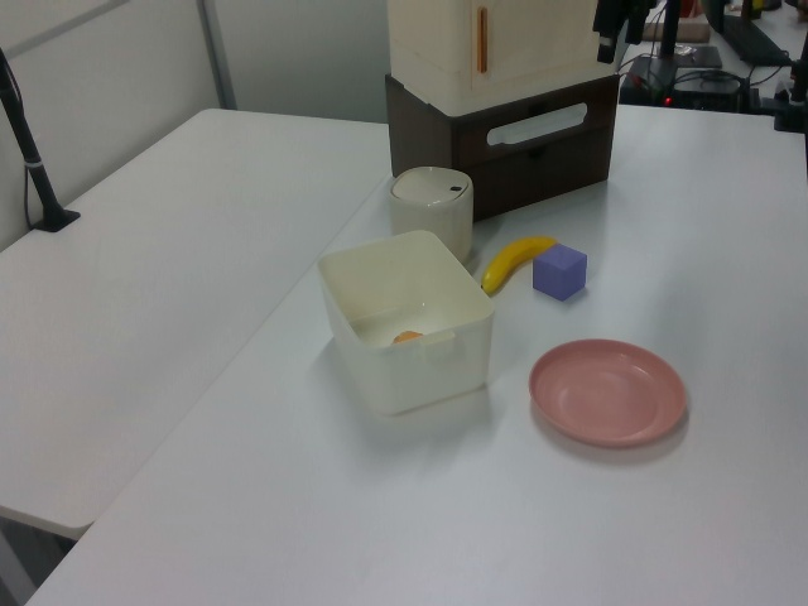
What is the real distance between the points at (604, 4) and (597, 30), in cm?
3.3
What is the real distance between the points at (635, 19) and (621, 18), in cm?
9.2
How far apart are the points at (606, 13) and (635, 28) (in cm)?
12.5
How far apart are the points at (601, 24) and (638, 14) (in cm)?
9.8
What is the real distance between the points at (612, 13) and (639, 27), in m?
0.125
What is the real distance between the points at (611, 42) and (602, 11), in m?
0.049
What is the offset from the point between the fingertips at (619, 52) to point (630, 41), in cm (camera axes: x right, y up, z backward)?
2.4, 2.5, -2.6
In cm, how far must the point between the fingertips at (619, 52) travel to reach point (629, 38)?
4.4
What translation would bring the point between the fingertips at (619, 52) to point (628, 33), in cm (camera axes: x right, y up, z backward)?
1.9, 3.4, -2.3
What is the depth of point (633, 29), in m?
1.089
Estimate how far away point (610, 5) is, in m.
0.976
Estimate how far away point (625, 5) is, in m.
1.006
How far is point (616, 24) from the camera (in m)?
1.005
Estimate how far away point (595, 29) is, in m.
1.000
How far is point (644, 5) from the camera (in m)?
1.048
